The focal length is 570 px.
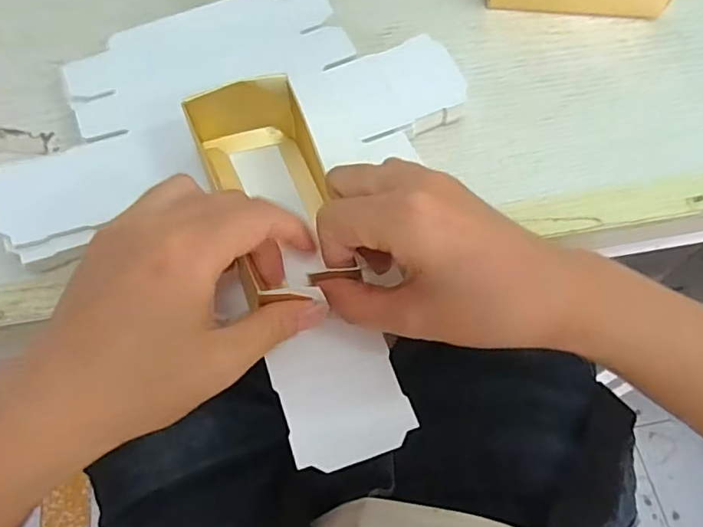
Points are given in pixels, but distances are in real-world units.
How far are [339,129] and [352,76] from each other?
0.04 metres

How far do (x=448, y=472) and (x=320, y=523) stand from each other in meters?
0.09

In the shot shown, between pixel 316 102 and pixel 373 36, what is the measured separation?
0.263 ft

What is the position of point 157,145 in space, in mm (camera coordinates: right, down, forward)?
(-105, -63, 311)

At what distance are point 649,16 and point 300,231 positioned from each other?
29.6cm

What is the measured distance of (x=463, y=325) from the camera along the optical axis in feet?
0.73

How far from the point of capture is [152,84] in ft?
1.06

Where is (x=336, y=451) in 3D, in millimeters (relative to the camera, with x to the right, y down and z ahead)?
(-6, 77, 229)

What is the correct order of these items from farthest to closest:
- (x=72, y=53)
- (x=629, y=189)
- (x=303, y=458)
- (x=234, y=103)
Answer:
(x=72, y=53) > (x=629, y=189) > (x=234, y=103) > (x=303, y=458)

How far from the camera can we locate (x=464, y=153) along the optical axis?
322mm

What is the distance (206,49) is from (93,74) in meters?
0.06

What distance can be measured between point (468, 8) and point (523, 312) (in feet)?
0.82

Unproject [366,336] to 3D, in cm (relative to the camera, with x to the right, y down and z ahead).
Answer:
(0.7, 3.3, 25.1)

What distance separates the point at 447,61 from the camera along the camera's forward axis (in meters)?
0.33

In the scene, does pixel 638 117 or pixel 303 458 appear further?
pixel 638 117

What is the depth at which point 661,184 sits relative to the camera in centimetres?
31.6

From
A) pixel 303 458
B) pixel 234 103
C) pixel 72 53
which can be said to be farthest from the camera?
pixel 72 53

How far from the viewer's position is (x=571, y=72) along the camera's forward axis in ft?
1.16

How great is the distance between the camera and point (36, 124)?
1.072 ft

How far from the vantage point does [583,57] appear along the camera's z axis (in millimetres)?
358

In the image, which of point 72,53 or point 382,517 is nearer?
point 382,517

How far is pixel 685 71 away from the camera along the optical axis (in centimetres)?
35.8

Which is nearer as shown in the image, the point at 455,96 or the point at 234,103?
the point at 234,103
